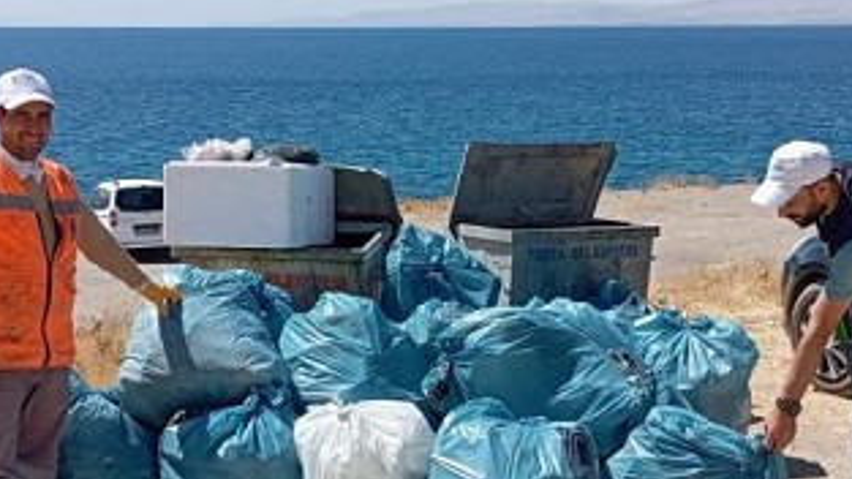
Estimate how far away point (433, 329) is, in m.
6.025
